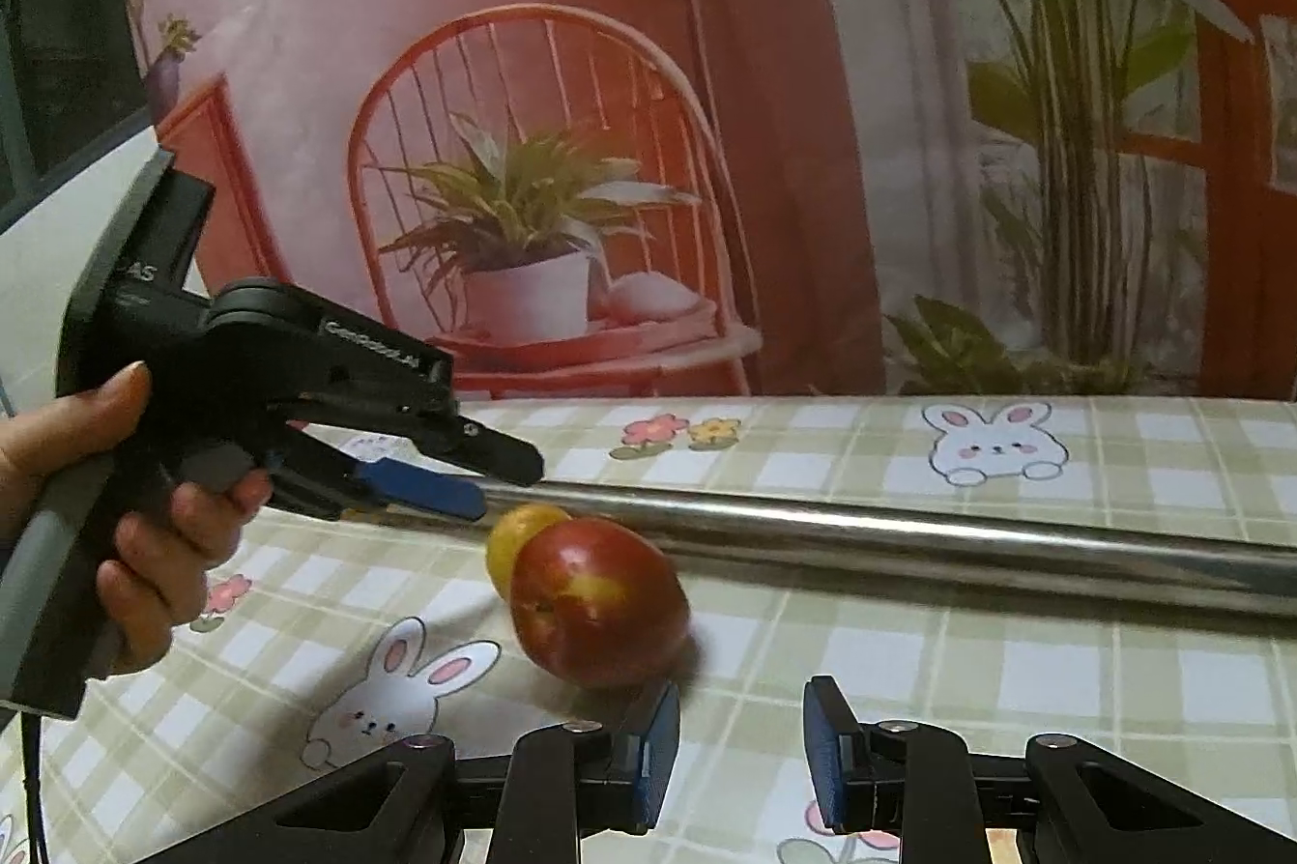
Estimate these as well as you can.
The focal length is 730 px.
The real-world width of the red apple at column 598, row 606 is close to 69 mm.
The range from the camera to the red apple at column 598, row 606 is 249 mm.
